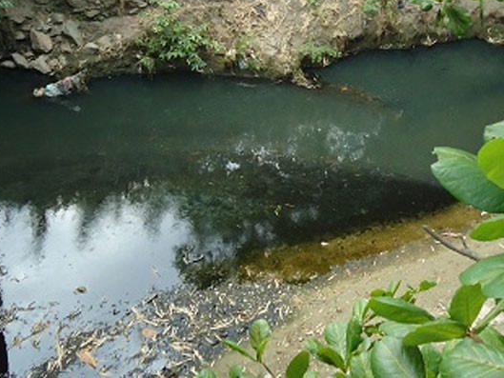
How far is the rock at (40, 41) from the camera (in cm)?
671.5
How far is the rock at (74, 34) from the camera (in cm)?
684.0
